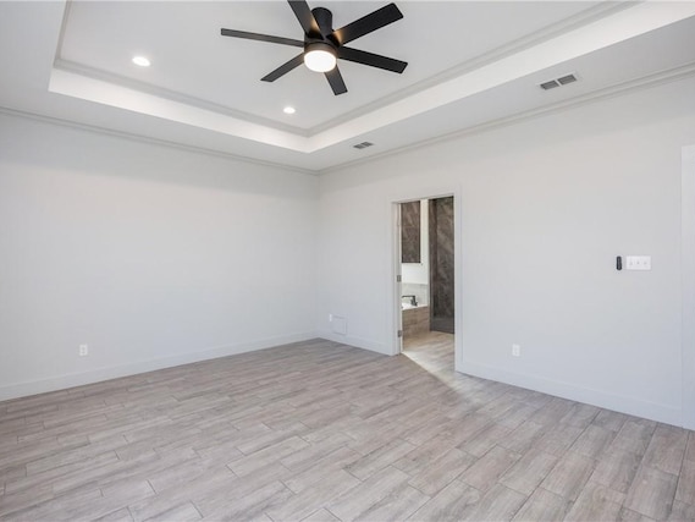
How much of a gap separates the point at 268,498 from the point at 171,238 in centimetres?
351

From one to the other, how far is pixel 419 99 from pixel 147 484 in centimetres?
386

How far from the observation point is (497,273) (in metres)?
4.00

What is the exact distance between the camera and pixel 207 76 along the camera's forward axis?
3438 mm

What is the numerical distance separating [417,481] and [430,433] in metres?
0.64

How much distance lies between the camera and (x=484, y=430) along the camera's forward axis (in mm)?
2907

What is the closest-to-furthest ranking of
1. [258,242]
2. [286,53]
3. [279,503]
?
[279,503] → [286,53] → [258,242]

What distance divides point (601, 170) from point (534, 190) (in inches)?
23.0

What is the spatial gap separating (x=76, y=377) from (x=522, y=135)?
5365 millimetres

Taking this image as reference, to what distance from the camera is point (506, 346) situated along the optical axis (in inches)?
156

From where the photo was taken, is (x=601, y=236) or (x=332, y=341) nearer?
(x=601, y=236)

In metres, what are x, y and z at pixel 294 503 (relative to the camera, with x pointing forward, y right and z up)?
(2.09, -0.30, -1.38)

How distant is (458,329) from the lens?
4.33 meters

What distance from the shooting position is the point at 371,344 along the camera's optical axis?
5.39 meters

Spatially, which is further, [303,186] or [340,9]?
[303,186]

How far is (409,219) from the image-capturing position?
726 centimetres

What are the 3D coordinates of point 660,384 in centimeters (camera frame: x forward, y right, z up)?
(301, 257, -101)

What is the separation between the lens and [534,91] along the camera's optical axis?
10.6 feet

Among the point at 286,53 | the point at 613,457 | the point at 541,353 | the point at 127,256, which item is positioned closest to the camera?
the point at 613,457

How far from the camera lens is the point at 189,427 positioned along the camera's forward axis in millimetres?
3038

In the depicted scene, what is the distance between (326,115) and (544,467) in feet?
13.0

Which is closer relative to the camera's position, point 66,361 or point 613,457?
point 613,457

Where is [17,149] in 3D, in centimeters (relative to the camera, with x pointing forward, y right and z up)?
(368, -328, 111)
